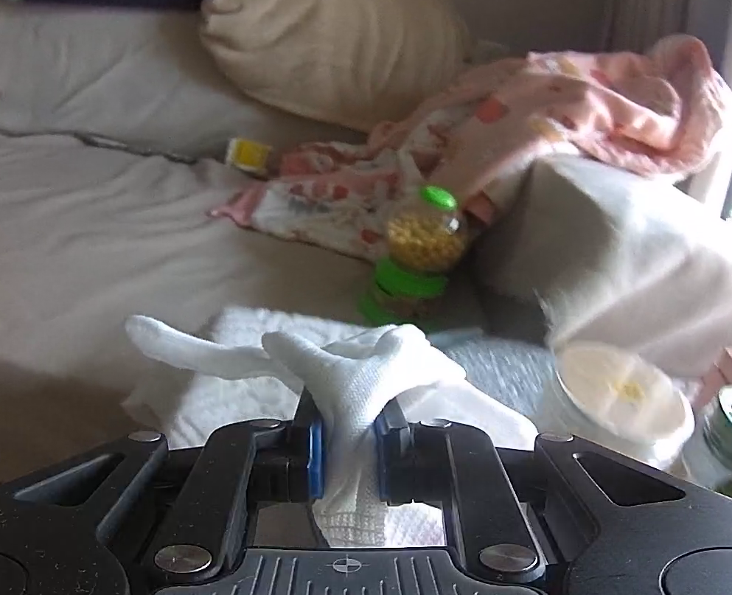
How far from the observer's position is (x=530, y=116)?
0.59 m

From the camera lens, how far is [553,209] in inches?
19.88

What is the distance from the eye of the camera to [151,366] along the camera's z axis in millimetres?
450

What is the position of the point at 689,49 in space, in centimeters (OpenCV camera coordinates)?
(45.8, -33.8, 61.8)

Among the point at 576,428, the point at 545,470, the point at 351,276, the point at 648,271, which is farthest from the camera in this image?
the point at 351,276

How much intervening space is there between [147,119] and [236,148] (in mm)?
182

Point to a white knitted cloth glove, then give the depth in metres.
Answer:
(343, 369), 0.126 metres

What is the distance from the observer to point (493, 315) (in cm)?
58.5

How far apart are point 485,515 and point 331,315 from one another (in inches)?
19.59

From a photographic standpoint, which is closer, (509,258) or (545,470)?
(545,470)

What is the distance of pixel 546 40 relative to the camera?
1081 mm

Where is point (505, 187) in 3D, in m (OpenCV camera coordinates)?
(0.152, -0.118, 0.578)

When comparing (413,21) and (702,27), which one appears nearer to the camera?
(702,27)

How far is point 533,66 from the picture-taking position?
64.0 cm

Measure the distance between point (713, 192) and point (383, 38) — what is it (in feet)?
1.91

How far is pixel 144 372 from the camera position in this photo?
44.5 centimetres

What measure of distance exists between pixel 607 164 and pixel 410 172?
0.801 feet

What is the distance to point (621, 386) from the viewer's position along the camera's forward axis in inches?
9.17
